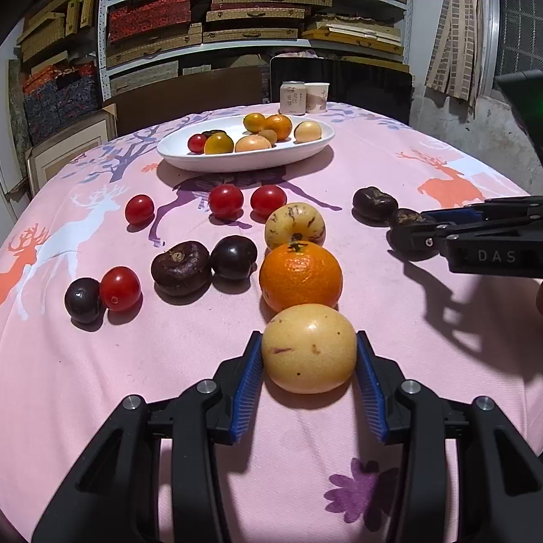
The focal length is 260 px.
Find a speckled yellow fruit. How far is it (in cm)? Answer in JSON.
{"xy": [308, 347], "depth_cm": 9.8}
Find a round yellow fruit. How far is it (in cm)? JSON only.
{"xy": [219, 144], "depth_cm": 27.0}
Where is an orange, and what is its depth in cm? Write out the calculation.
Pixel: (301, 272)
Edges: (259, 279), (342, 272)
Size in the image = √((342 − 259)² + (279 − 272)²) = 83 px
Actual size ≈ 4.3 cm
Distance = focal length × actual size / size in the image = 260 × 4.3 / 83 = 13.5 cm
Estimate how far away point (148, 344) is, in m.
0.127
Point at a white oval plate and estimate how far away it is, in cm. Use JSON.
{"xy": [173, 145], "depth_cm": 30.9}
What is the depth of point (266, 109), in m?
0.579
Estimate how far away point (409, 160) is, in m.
0.345
